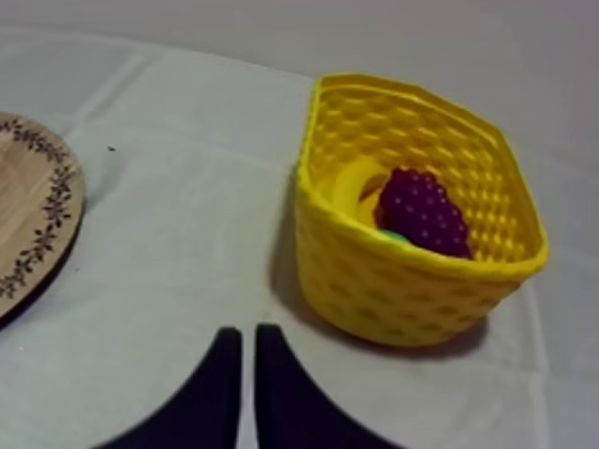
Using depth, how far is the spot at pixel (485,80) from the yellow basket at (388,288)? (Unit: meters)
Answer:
0.430 m
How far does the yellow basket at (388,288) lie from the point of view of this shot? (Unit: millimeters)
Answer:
290 mm
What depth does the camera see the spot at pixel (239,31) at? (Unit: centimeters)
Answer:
60.3 cm
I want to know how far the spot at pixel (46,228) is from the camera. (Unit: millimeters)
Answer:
334 mm
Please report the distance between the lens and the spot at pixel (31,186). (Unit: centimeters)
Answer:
36.6 cm
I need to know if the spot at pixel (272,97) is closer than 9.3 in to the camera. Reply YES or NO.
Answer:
NO
